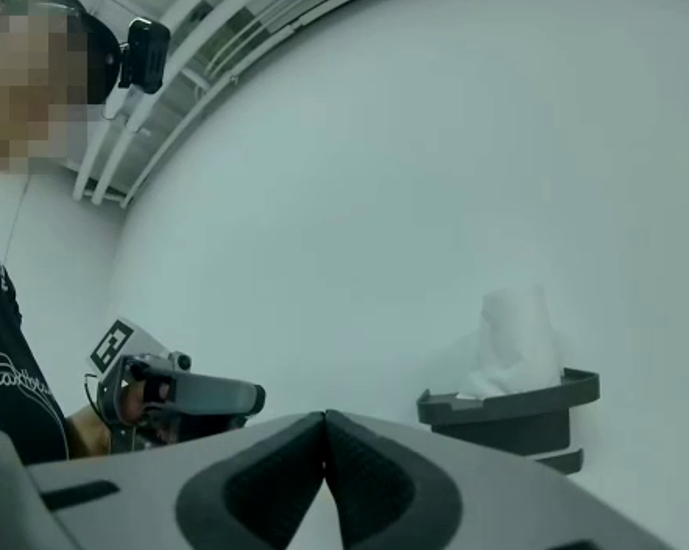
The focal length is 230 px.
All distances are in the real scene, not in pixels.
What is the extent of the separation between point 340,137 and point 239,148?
0.45 meters

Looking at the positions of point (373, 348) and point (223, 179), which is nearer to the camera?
point (373, 348)

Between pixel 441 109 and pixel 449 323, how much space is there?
404 millimetres

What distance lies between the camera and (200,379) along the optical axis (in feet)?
0.53

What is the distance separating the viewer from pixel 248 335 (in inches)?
17.94

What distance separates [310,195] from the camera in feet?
1.60

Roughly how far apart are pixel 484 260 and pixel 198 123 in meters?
1.60

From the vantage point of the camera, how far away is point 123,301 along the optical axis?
1023 millimetres

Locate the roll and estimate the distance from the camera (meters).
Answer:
(512, 335), 0.211 meters

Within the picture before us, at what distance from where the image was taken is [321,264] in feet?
1.37

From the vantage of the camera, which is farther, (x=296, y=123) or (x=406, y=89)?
(x=296, y=123)

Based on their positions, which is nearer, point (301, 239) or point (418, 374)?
point (418, 374)

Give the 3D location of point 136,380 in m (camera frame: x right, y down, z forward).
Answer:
(-0.196, 0.097, 0.161)

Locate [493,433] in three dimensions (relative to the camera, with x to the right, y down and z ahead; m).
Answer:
(0.182, 0.184, 0.221)

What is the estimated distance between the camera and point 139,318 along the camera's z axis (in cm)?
81.8

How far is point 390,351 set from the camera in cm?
31.7

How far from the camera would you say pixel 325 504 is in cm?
27.2

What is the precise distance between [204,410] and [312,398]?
0.730ft
